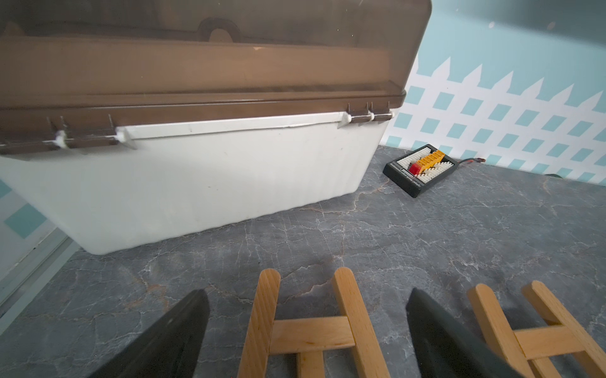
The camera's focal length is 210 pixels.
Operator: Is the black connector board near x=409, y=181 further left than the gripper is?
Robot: No.
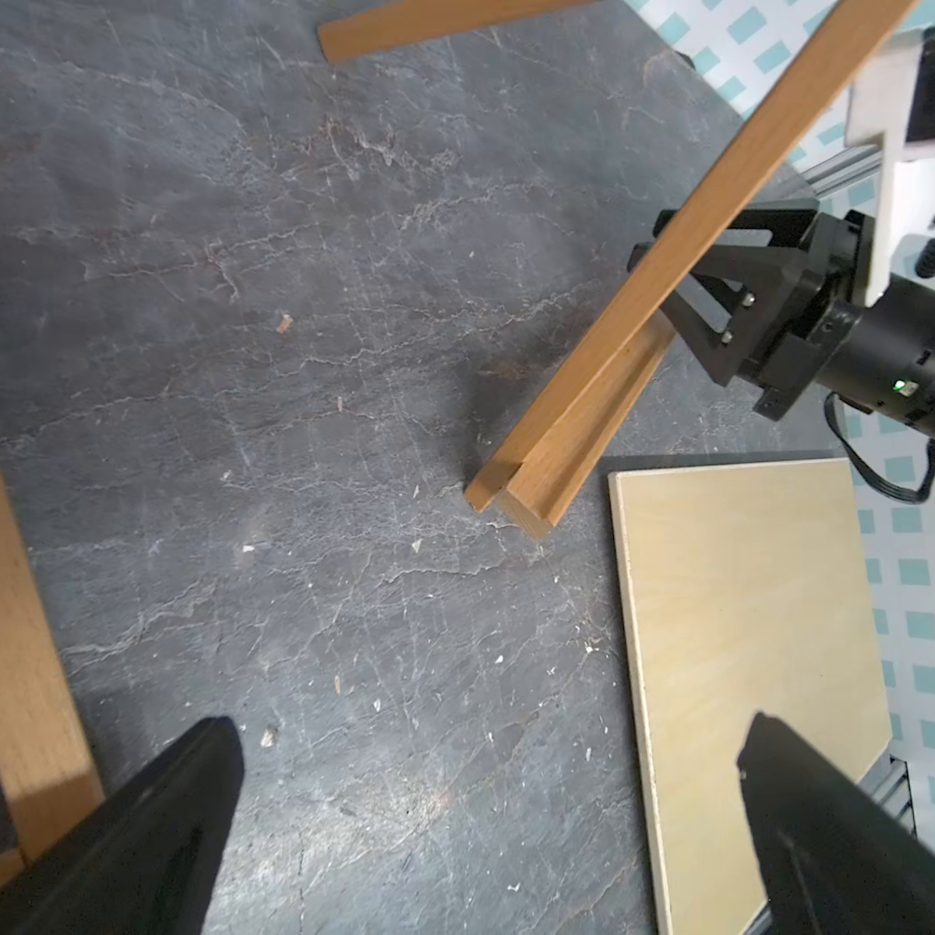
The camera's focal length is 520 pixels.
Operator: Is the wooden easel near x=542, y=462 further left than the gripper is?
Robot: No.
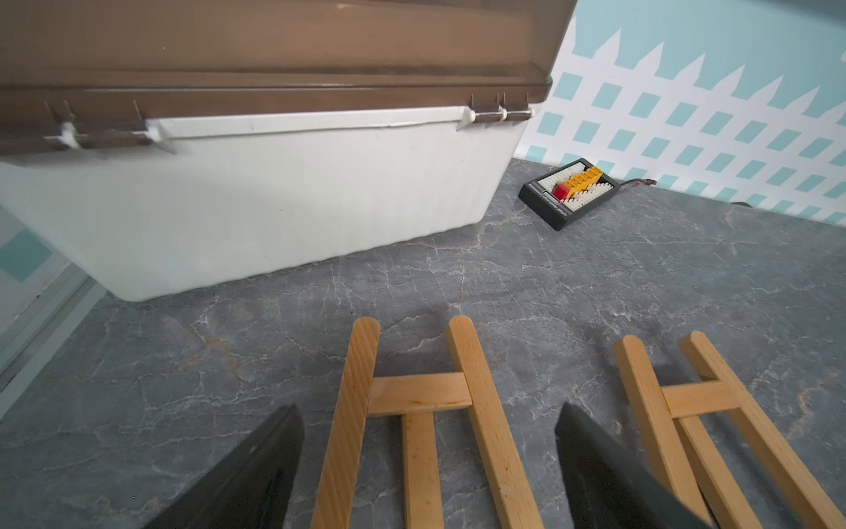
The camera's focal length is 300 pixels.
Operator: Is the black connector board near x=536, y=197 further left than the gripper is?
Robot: No.
